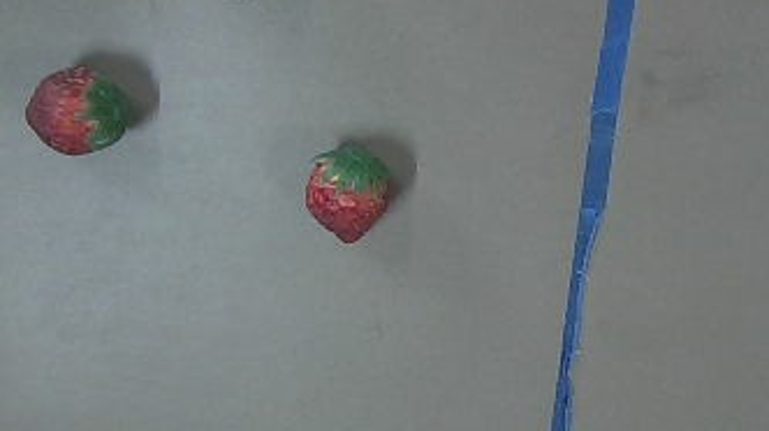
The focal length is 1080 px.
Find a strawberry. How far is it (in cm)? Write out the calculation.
Position in the image: (350, 179)
Edge pixels: (320, 224), (372, 155)
Apparent span = sqrt((372 - 320)^2 + (224 - 155)^2) = 86 px
Physical span: about 3.1 cm
Depth = focal length * physical span / apparent span = 1080 * 3.1 / 86 = 38.9 cm
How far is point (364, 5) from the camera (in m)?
0.400
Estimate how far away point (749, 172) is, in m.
0.418
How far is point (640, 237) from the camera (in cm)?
42.5
